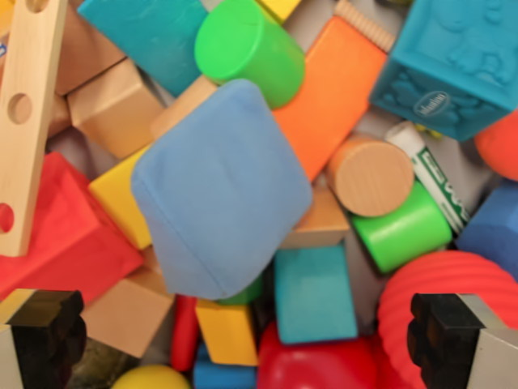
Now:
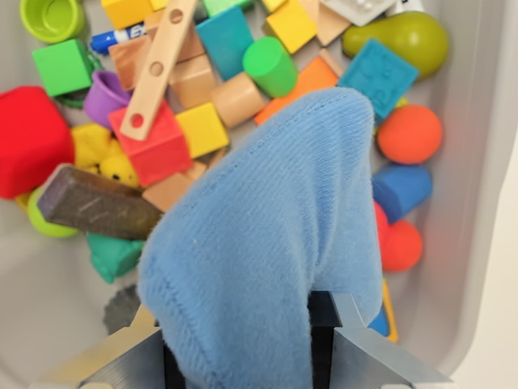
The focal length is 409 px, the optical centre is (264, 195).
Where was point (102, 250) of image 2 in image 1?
out of view
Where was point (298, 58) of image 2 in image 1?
[298, 27]
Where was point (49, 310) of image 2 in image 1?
out of view
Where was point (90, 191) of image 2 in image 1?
out of view
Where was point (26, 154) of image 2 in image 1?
out of view
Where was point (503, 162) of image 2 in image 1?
out of view
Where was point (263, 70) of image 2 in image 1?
[235, 65]
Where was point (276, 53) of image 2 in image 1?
[253, 27]
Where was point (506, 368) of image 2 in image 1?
out of view
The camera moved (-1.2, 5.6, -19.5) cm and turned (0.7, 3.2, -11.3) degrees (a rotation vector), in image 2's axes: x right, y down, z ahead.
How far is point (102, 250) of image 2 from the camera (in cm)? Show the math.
Match in image 1: out of view, so can't triangulate
Depth by eye ~ 44.2 cm
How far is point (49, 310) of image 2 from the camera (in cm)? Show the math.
Match in image 1: out of view, so can't triangulate
Depth by eye ~ 46.1 cm
